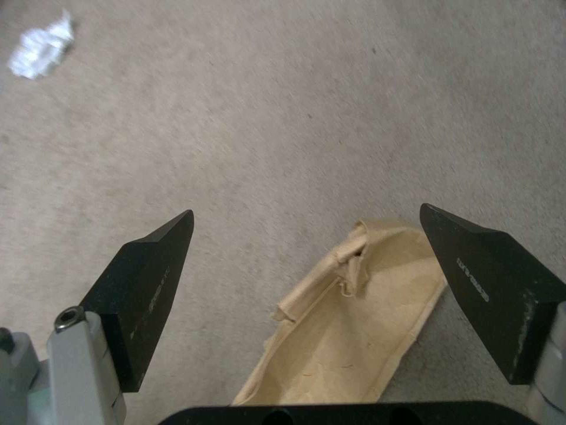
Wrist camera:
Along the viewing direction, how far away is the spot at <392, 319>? 233 mm
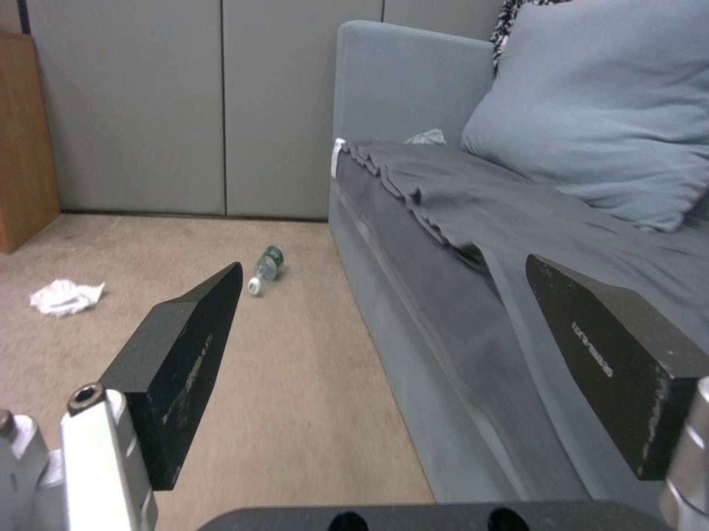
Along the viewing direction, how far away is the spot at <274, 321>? 902 mm
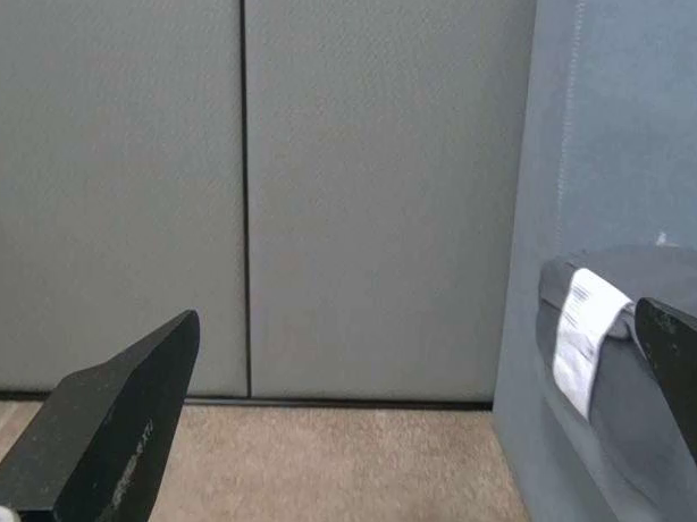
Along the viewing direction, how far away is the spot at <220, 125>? 695 mm
